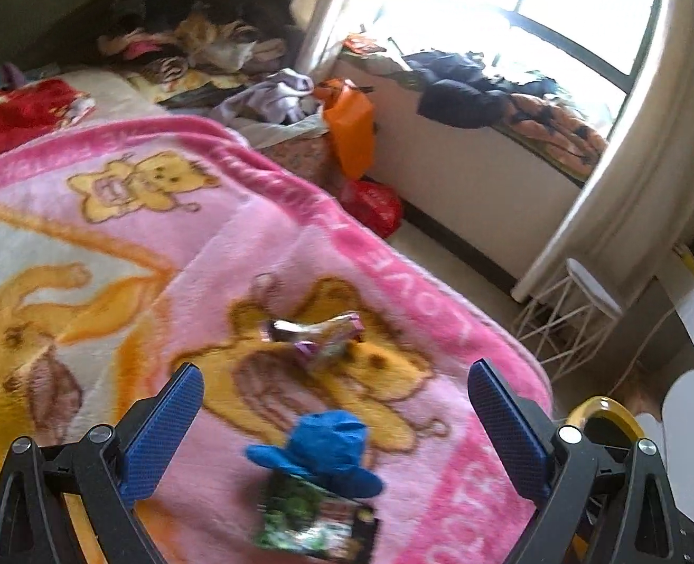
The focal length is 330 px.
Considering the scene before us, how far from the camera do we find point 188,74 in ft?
3.749

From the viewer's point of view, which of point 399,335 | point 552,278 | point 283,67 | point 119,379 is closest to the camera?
point 119,379

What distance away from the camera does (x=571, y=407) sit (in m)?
1.040

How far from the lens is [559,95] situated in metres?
1.061

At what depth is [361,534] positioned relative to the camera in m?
0.155

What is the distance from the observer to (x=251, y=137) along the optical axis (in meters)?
1.193

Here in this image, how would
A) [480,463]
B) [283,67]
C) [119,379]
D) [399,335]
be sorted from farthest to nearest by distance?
[283,67]
[399,335]
[480,463]
[119,379]

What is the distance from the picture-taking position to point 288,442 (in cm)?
18.8

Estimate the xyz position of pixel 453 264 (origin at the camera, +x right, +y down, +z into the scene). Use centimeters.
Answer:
(51.9, -8.3, 152.1)

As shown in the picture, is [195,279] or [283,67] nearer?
[195,279]

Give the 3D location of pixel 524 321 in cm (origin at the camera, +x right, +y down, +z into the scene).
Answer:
(71.1, 16.0, 116.2)

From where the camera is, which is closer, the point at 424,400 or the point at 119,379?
the point at 119,379

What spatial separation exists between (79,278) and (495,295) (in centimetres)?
155.0

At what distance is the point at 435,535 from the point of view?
0.584 feet

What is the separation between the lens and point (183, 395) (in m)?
0.092

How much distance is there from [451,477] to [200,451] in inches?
7.59

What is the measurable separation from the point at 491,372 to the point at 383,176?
1652 millimetres

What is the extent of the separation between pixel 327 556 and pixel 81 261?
1.066 feet

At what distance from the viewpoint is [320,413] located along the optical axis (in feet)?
0.697

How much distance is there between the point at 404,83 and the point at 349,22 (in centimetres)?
50.9

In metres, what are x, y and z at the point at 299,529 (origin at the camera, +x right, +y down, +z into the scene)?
(-0.025, 0.142, 0.145)

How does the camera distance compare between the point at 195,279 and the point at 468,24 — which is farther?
the point at 468,24

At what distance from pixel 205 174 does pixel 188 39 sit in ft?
3.913
